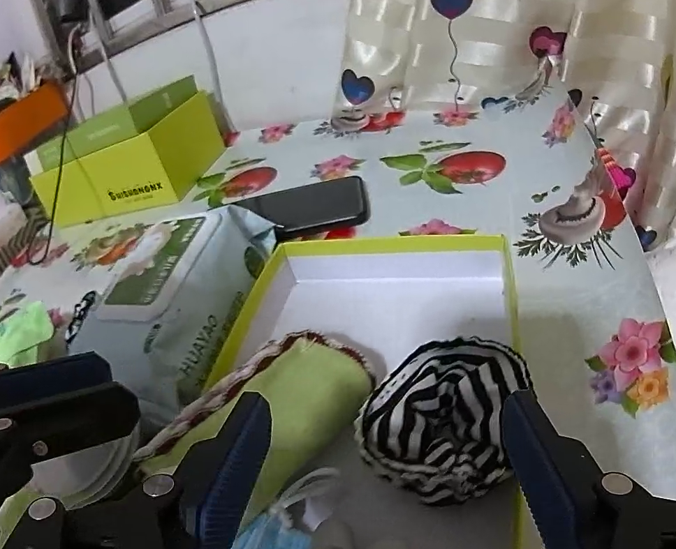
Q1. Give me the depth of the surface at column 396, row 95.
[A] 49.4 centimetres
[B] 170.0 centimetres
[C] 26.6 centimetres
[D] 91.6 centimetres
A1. [A]

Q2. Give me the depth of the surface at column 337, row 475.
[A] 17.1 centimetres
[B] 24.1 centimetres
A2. [A]

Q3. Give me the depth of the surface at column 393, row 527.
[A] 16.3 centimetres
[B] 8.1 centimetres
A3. [A]

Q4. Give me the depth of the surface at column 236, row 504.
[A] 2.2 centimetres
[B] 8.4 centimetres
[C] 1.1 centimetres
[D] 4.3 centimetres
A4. [B]

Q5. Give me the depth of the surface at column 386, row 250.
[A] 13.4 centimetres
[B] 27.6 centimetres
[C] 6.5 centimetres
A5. [B]

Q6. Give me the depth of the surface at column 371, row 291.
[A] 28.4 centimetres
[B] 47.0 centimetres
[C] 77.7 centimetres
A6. [A]

